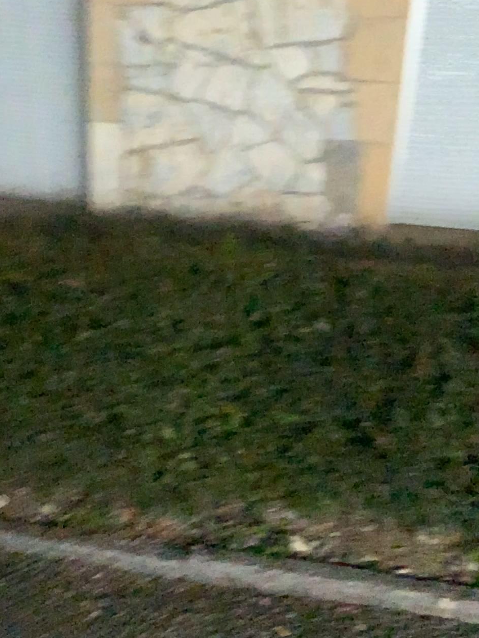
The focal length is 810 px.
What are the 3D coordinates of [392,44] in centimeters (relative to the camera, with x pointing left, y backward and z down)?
(-87, -461, -157)

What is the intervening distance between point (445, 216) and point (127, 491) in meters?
3.07

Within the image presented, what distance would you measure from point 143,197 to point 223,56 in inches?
38.1

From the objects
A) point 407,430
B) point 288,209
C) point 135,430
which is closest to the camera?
point 407,430

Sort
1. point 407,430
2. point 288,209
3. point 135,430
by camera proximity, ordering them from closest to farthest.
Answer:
point 407,430 → point 135,430 → point 288,209

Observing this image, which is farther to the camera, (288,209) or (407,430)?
(288,209)

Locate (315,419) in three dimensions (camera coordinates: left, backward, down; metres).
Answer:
(-0.19, -2.03, 0.25)

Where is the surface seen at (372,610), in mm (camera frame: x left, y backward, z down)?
(-330, -2034, 723)

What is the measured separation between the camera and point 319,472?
2072mm

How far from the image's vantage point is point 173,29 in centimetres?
474

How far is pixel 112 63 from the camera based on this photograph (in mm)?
4812

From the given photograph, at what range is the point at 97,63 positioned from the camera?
4.83m

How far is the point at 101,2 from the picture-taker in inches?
187

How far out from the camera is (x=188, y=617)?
2013mm

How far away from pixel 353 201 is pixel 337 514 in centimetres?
303

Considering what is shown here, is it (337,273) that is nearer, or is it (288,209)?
(337,273)

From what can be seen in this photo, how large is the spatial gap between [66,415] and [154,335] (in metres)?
0.40

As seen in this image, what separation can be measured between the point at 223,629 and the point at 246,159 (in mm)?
3402

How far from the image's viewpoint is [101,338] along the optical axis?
2.07m

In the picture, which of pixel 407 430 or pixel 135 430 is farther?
pixel 135 430

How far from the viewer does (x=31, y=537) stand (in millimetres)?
2247

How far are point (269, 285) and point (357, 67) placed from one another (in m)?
3.06

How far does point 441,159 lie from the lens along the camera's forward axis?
4.70m
